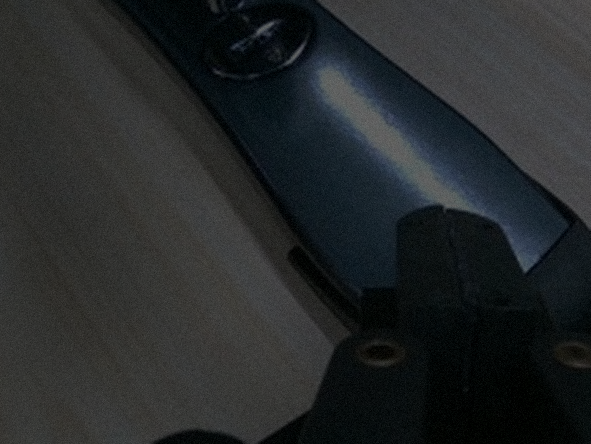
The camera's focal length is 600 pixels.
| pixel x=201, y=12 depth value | 15 cm. |
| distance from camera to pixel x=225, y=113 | 14 cm. |
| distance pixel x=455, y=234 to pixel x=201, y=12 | 10 cm. |
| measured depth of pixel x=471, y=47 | 16 cm. |
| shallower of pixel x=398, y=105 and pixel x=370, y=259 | Pixel x=370, y=259. |
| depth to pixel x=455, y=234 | 9 cm. |
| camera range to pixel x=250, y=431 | 12 cm. |
